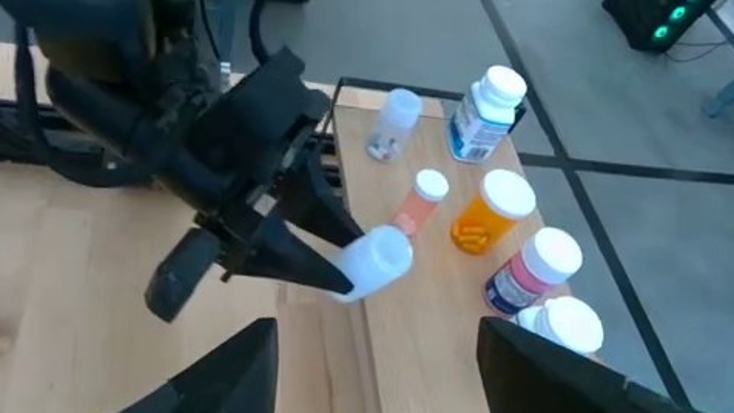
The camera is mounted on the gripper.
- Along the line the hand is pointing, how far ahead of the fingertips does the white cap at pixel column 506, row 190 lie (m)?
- About 0.291 m.
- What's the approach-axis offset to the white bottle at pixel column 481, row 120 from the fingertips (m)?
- About 0.369 m.
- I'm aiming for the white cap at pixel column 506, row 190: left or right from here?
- Right.
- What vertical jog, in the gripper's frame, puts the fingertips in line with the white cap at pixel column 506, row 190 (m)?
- Down by 0.029 m.
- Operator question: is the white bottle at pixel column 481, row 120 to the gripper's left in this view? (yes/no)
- No.
